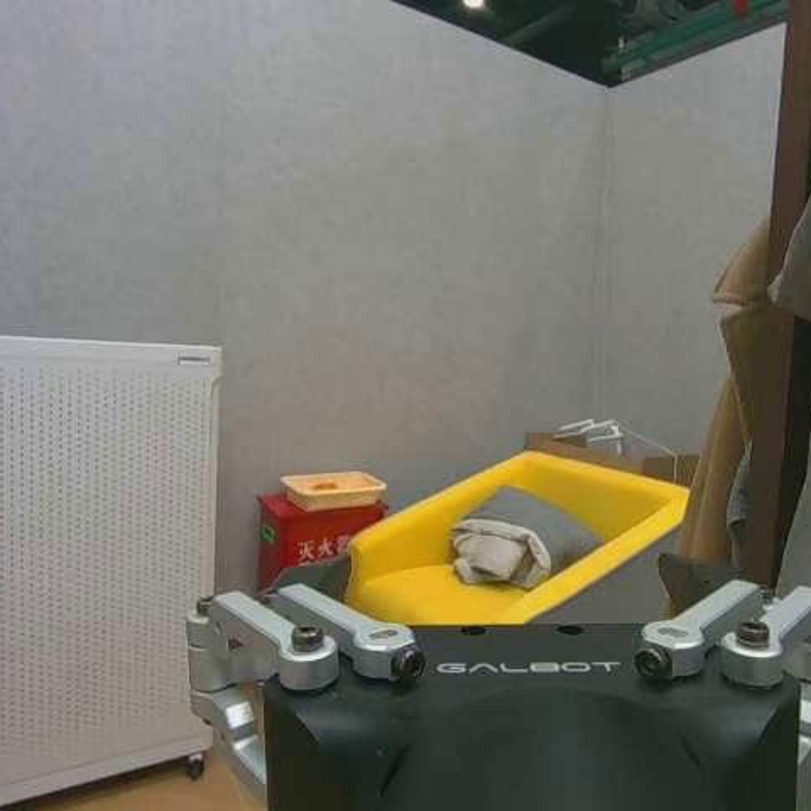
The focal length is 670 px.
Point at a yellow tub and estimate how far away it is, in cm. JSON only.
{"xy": [404, 582], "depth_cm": 193.5}
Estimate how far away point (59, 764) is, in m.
1.497
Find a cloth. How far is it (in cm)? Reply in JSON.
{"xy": [516, 539], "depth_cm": 189.5}
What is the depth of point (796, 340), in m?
0.501
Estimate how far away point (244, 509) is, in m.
2.061
